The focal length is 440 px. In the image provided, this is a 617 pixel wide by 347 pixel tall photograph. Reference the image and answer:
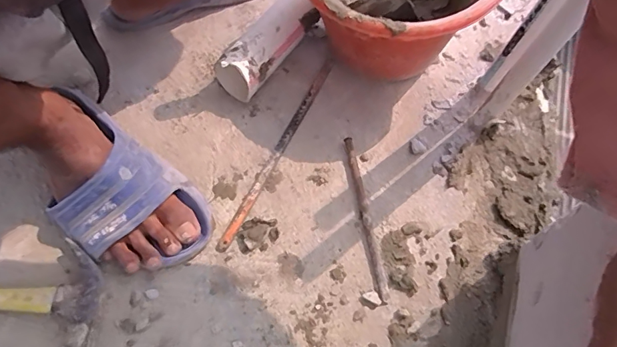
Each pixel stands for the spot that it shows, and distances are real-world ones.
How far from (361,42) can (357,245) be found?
23.9 centimetres

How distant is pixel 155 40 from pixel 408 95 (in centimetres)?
35.8

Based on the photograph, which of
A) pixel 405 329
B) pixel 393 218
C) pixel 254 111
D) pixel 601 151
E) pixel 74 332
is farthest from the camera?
pixel 254 111

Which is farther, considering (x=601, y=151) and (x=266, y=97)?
(x=266, y=97)

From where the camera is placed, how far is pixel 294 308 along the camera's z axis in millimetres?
458

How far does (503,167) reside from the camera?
0.554 metres

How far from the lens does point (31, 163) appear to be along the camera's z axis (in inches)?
20.42

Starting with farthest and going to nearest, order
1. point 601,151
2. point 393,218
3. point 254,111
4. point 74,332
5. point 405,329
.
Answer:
point 254,111, point 393,218, point 405,329, point 74,332, point 601,151

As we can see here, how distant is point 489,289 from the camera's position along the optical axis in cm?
47.5

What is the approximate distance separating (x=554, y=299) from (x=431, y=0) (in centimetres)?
43.1

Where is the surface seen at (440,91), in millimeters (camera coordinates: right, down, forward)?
(183, -115, 616)

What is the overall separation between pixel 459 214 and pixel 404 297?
124mm

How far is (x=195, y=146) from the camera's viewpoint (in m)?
0.549

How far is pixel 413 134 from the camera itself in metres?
0.575

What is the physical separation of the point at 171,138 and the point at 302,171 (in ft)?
0.557

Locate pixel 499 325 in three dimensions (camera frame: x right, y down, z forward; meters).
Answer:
(0.190, 0.152, 0.443)

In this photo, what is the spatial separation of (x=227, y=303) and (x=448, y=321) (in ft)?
0.751

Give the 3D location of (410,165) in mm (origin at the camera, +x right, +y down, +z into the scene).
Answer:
(127, -10, 550)

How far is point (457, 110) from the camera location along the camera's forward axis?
596mm

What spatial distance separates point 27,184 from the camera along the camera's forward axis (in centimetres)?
50.8

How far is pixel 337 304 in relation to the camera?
462mm

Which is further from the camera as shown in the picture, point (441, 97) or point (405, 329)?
point (441, 97)

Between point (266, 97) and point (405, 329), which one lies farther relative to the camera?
point (266, 97)
